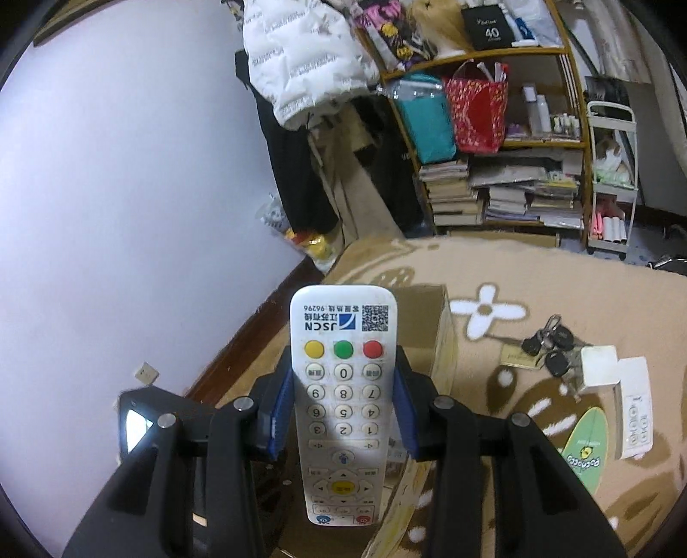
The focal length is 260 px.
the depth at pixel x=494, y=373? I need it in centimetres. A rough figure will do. 24 centimetres
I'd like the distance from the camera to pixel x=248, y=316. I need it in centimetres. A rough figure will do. 119 centimetres
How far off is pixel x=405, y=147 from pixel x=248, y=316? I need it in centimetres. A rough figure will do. 103 centimetres
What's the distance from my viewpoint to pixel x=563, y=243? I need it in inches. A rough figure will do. 31 inches
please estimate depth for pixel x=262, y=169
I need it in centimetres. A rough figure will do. 108 centimetres
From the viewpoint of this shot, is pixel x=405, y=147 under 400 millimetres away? nope
